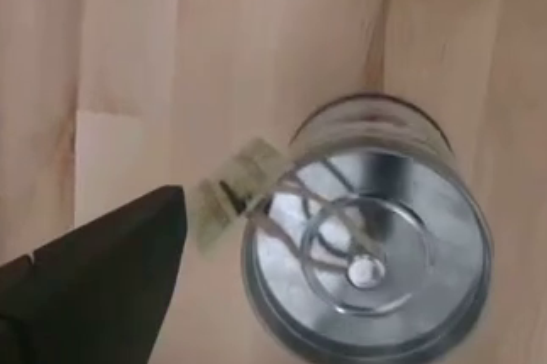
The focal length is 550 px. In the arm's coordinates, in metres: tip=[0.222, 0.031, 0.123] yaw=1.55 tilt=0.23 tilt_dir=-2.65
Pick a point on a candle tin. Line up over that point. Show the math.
Candle tin: pixel (364, 253)
Where the gripper would land: (386, 147)
Error right in the image ~ -0.006 m
Error up in the image ~ -0.032 m
Image right, in the arm's axes = (cos(yaw), sin(yaw)) = (cos(1.55), sin(1.55)) = (0.021, 1.000)
Image up, in the arm's axes = (-sin(yaw), cos(yaw)) = (-1.000, 0.021)
Move = error right * image right + error up * image up = -0.006 * (0.021, 1.000) + (-0.032) * (-1.000, 0.021) = (0.032, -0.007) m
Goal = tip + move = (0.222, 0.031) + (0.032, -0.007) = (0.254, 0.024) m
Length of the move = sqrt(0.032**2 + (-0.007)**2) = 0.033 m
Already lined up (within 0.02 m)? 0.033 >= 0.02, so no
